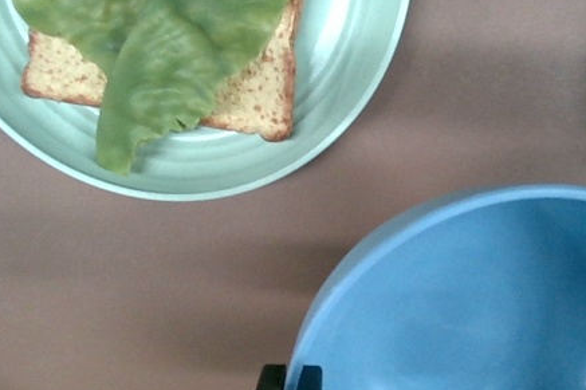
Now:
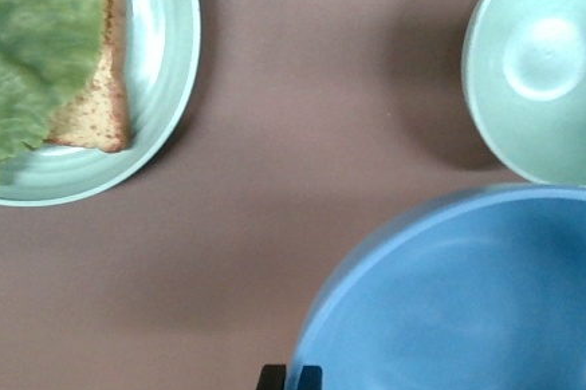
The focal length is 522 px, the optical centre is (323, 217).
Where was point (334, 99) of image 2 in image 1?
[535, 95]
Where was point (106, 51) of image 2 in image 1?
[288, 14]
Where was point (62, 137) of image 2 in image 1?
[217, 117]
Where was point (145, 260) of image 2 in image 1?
[280, 274]
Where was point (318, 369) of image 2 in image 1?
on the gripper
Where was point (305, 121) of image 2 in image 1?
[495, 119]
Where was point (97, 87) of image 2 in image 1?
[269, 59]
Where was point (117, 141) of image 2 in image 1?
[283, 127]
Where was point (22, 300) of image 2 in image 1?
[127, 312]
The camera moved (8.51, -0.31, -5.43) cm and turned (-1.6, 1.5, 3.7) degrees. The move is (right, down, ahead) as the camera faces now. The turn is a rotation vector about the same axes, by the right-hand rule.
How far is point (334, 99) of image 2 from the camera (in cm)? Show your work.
In image 1: (535, 95)
Lens distortion: small
Corrected for the turn = (535, 95) rotated by (1.6, -1.5, -3.7) degrees = (512, 68)
Shift in x = 512 - 334 = 178 px
Pixels from centre = 512 - 323 = 189 px
Depth = (focal length * move right - pixels from centre * move ahead) / shift = (522 * 8.51 - 189 * (-5.43)) / 178 = (4442.22 - (-1026.27)) / 178 = 5468.49 / 178 = 30.7 cm
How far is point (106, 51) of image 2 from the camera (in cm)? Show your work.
In image 1: (288, 14)
Lens distortion: small
Corrected for the turn = (288, 14) rotated by (1.6, -1.5, -3.7) degrees = (260, 0)
Shift in x = 260 - 106 = 154 px
Pixels from centre = 260 - 323 = -63 px
Depth = (focal length * move right - pixels from centre * move ahead) / shift = (522 * 8.51 - (-63) * (-5.43)) / 154 = (4442.22 - 342.09) / 154 = 4100.13 / 154 = 26.6 cm
